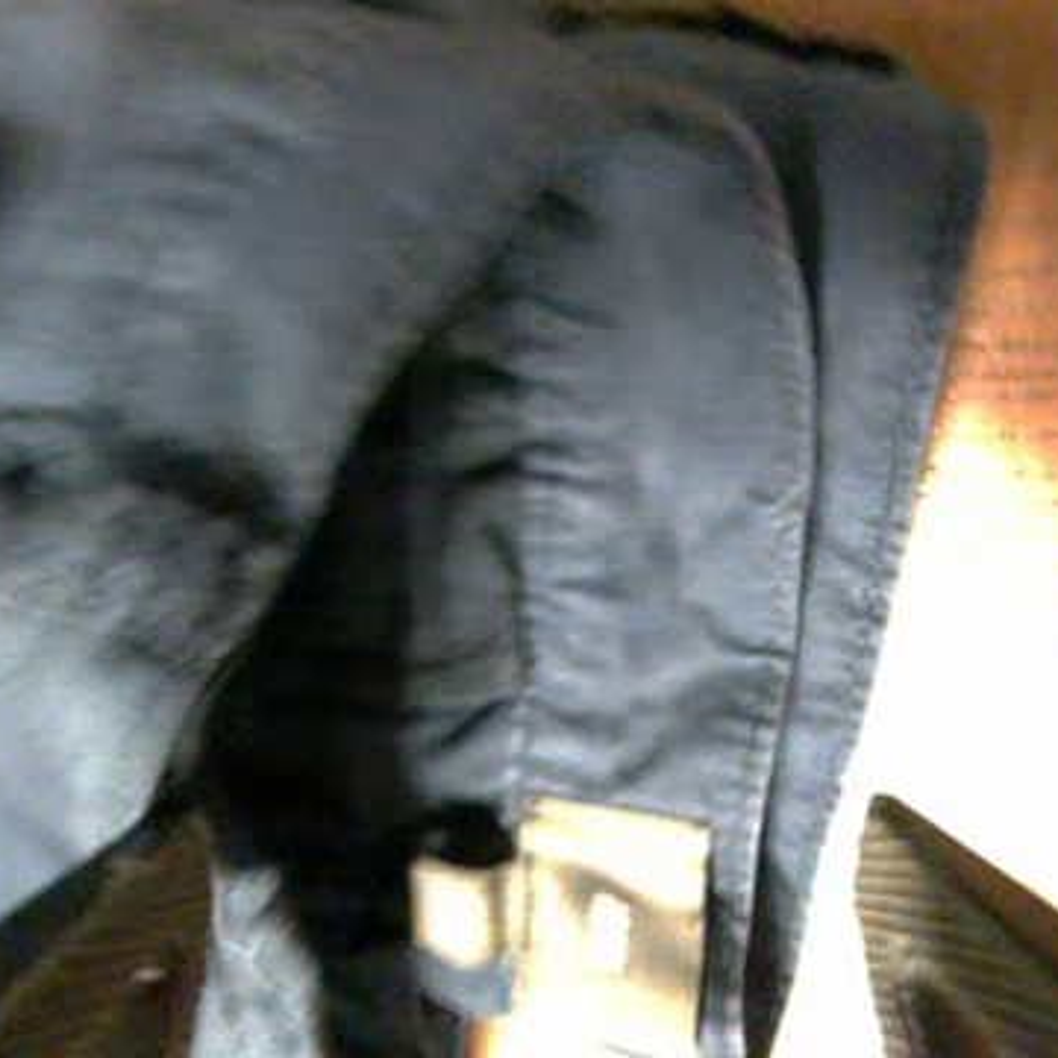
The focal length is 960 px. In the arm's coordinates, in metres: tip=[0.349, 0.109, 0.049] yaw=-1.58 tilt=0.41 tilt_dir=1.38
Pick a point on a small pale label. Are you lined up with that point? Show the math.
Small pale label: pixel (606, 912)
Going straight down, the gripper lands at: (678, 633)
Gap right in the image ≈ -0.008 m
Gap up in the image ≈ -0.052 m
Image right, in the arm's axes = (cos(yaw), sin(yaw)) = (cos(-1.58), sin(-1.58)) = (-0.009, -1.000)
Image up, in the arm's axes = (-sin(yaw), cos(yaw)) = (1.000, -0.009)
Move = gap right · image right + gap up · image up = -0.008 · (-0.009, -1.000) + (-0.052) · (1.000, -0.009) = (-0.052, 0.008) m
Goal = tip + move = (0.349, 0.109) + (-0.052, 0.008) = (0.297, 0.117) m
Distance to move = √((-0.052)² + 0.008²) = 0.053 m
Lined up (within 0.02 m)? 0.053 ≥ 0.02, so no
